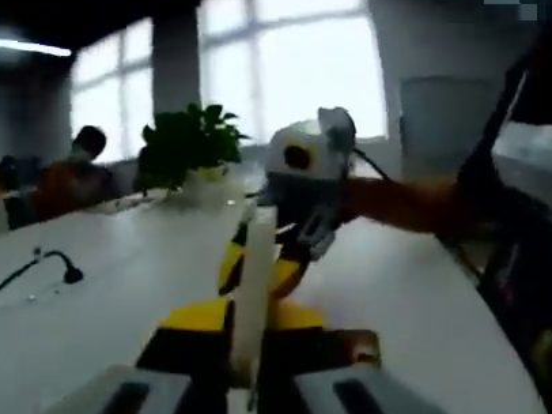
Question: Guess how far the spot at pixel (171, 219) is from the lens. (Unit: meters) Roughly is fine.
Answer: 0.79 m.

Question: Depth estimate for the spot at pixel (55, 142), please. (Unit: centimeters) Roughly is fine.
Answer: 340 cm.

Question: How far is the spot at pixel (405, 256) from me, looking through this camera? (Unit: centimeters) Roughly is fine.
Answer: 43 cm.

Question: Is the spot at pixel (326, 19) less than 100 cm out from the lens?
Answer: No.

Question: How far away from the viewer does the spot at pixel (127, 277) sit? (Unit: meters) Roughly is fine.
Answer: 0.41 m.

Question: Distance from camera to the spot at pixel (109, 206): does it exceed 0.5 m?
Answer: Yes.

